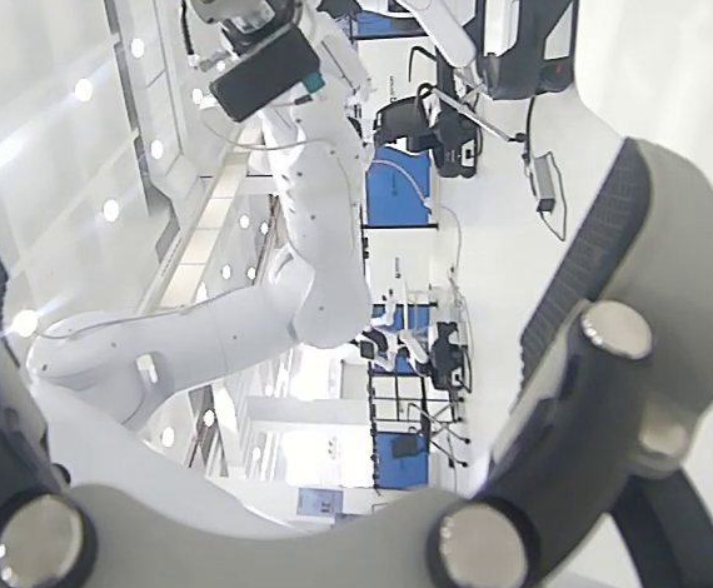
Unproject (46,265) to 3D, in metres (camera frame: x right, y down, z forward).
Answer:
(-2.511, -0.183, 4.803)

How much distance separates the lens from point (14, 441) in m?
0.075

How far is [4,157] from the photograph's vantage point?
4.212m

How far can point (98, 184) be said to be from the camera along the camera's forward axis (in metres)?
5.341

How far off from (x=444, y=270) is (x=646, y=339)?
5.233 metres

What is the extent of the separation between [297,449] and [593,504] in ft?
20.405

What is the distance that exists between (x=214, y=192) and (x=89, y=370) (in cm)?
648.8

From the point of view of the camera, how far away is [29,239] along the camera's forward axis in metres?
4.589

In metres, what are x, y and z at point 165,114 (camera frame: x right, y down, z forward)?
(-2.066, -2.015, 6.494)

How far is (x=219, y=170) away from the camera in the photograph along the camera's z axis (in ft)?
22.961

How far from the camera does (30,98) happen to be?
440.2 centimetres

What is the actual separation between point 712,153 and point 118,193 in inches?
228.63

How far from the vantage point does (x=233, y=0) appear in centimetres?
35.4

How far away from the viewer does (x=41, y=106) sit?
4.529m

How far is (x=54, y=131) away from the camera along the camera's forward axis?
15.518 feet

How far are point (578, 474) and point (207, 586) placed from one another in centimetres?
4.4

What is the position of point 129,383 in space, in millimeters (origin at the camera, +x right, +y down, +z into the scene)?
(-254, 106, 710)

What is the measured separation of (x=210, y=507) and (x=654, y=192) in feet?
1.654
